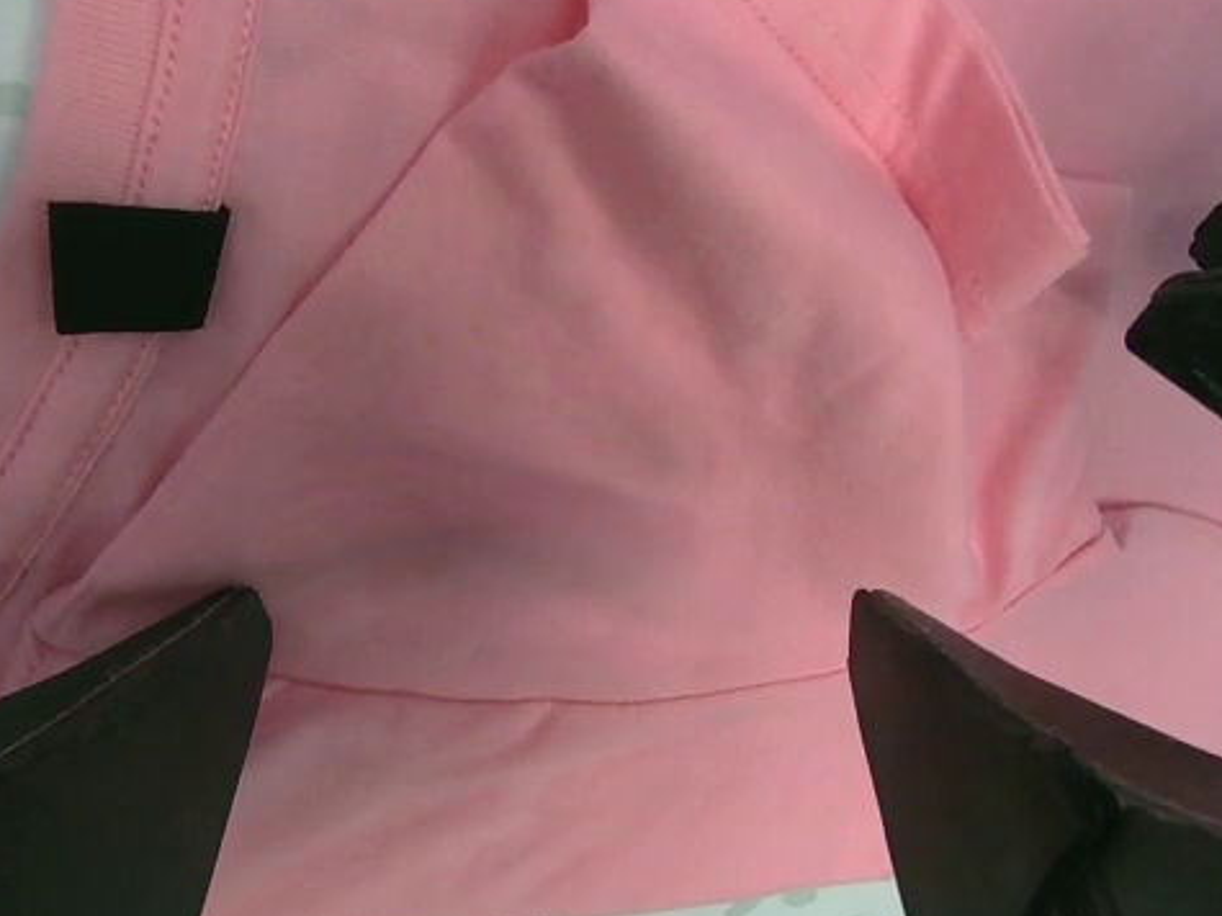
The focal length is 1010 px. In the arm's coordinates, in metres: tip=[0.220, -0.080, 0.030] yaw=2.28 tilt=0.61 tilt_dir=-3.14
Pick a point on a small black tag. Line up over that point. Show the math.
Small black tag: pixel (132, 268)
Spot straight below the gripper: (507, 550)
Gap right in the picture ≈ -0.049 m
Gap up in the picture ≈ 0.051 m
Picture right, in the arm's axes = (cos(yaw), sin(yaw)) = (cos(2.28), sin(2.28)) = (-0.651, 0.759)
Picture up, in the arm's axes = (-sin(yaw), cos(yaw)) = (-0.759, -0.651)
Move = gap right × picture right + gap up × picture up = -0.049 × (-0.651, 0.759) + 0.051 × (-0.759, -0.651) = (-0.007, -0.070) m
New position = tip + move = (0.220, -0.080) + (-0.007, -0.070) = (0.213, -0.150) m
Distance to move = √((-0.007)² + (-0.070)²) = 0.070 m
Already lined up (within 0.02 m)? 0.070 ≥ 0.02, so no
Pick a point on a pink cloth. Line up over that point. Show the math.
Pink cloth: pixel (675, 299)
Spot straight below the gripper: (507, 550)
Gap right in the picture ≈ 0.027 m
Gap up in the picture ≈ 0.040 m
Picture right, in the arm's axes = (cos(yaw), sin(yaw)) = (cos(2.28), sin(2.28)) = (-0.651, 0.759)
Picture up, in the arm's axes = (-sin(yaw), cos(yaw)) = (-0.759, -0.651)
Move = gap right × picture right + gap up × picture up = 0.027 × (-0.651, 0.759) + 0.040 × (-0.759, -0.651) = (-0.048, -0.006) m
New position = tip + move = (0.220, -0.080) + (-0.048, -0.006) = (0.172, -0.086) m
Distance to move = √((-0.048)² + (-0.006)²) = 0.048 m
Already lined up (within 0.02 m)? 0.048 ≥ 0.02, so no
